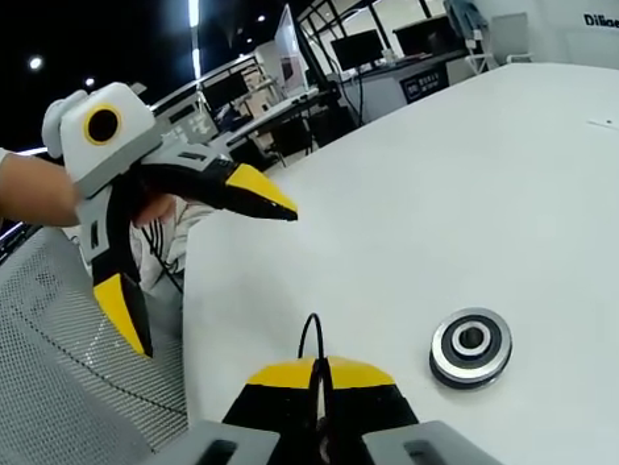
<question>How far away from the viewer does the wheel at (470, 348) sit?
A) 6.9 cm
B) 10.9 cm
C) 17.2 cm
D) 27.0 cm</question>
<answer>B) 10.9 cm</answer>
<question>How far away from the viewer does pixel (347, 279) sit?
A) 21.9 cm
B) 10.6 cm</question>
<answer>A) 21.9 cm</answer>
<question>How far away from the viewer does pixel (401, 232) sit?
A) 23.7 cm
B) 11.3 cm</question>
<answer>A) 23.7 cm</answer>
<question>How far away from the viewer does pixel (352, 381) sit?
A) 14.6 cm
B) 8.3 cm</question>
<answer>B) 8.3 cm</answer>
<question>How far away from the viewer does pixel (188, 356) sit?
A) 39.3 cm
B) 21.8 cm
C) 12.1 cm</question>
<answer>B) 21.8 cm</answer>
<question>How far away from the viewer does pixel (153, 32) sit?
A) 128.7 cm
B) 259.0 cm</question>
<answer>B) 259.0 cm</answer>
